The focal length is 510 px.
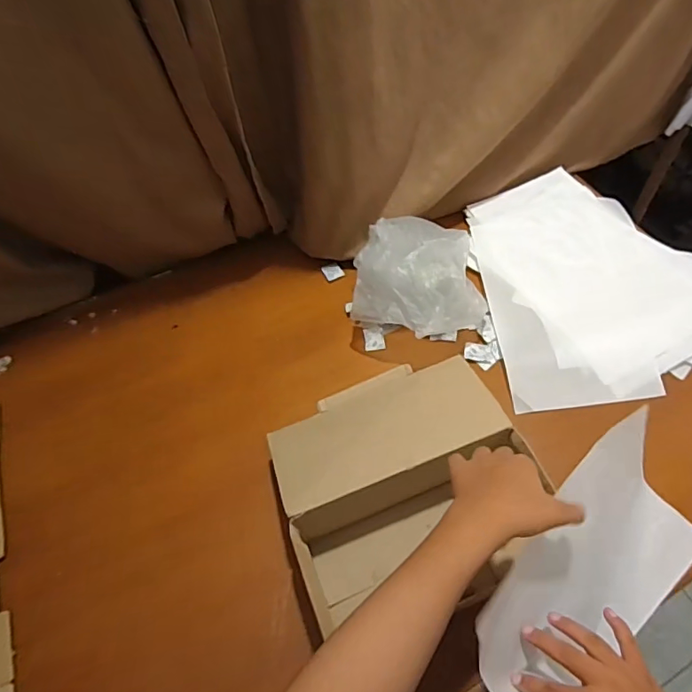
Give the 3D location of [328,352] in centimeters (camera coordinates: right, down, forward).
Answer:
(-2.1, 1.3, 78.2)

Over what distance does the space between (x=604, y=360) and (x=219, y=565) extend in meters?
0.581

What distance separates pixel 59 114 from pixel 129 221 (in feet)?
0.557

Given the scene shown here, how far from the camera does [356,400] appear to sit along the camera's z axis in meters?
0.635

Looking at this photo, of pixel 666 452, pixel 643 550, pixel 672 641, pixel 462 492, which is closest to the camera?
pixel 462 492

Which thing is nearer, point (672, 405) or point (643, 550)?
point (643, 550)

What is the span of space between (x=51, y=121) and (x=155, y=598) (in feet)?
1.791

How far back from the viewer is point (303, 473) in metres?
0.568

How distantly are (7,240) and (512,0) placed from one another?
762mm

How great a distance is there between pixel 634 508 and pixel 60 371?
78.0 cm

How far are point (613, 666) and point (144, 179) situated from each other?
2.457 feet

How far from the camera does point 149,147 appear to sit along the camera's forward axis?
2.235 ft

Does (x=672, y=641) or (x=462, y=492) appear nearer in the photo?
(x=462, y=492)

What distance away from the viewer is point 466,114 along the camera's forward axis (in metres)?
0.772

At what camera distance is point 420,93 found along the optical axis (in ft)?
2.350

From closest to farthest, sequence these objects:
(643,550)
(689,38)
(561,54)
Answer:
1. (643,550)
2. (561,54)
3. (689,38)

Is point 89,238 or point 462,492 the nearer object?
point 462,492

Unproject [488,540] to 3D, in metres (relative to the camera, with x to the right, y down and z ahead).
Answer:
(0.110, 0.150, 0.371)

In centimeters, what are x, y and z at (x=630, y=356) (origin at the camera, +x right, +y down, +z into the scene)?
(40.9, 1.6, 68.0)

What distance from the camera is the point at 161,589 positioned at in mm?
612

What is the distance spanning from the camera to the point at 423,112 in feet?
2.427

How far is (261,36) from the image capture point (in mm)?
631

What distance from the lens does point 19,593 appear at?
601 mm
